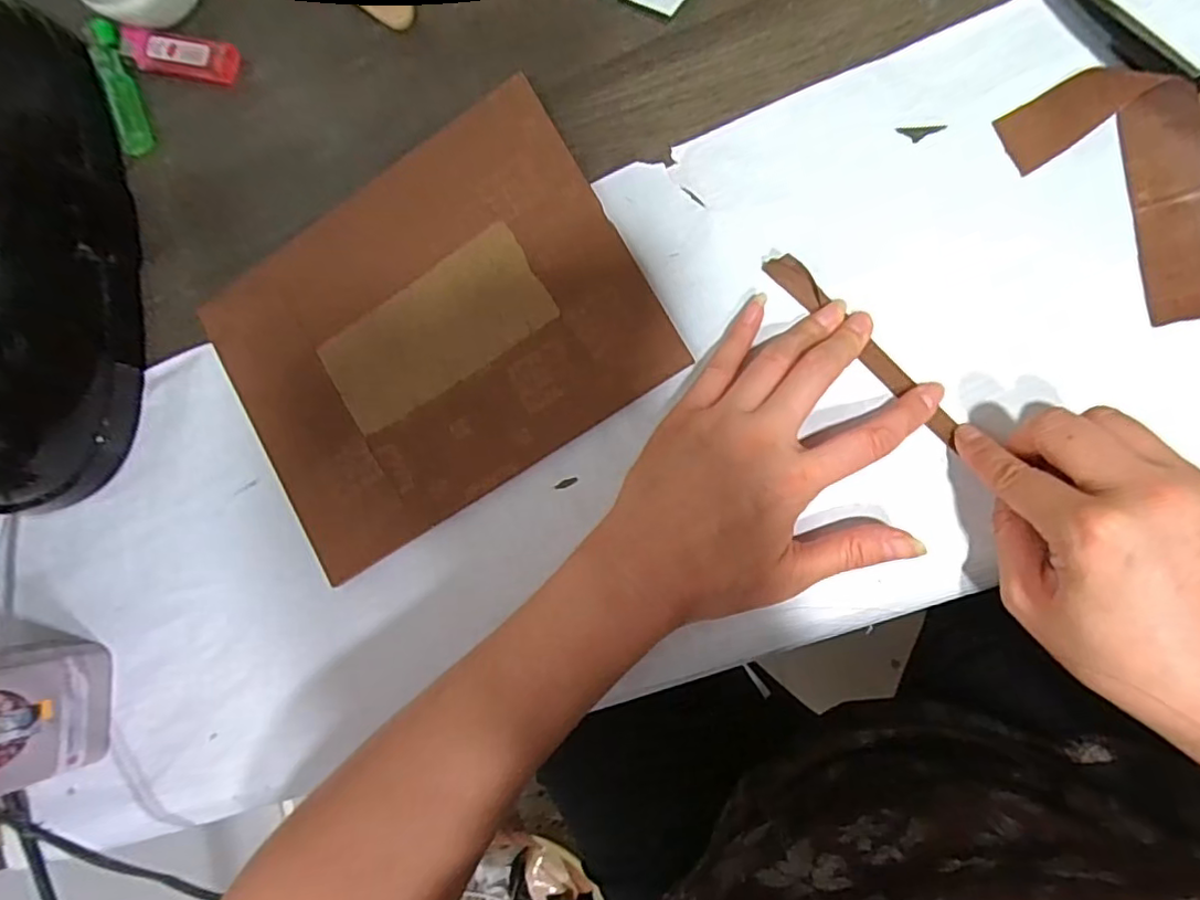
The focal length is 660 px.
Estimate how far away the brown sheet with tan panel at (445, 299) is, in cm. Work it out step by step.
Endpoints: (259, 442), (611, 220)
Real size: about 22.8 cm
Size in the image = sqrt((611 - 259)^2 + (442 - 220)^2) = 416 px
Distance from the camera = focal length * real size / size in the image = 660 * 22.8 / 416 = 36.2 cm
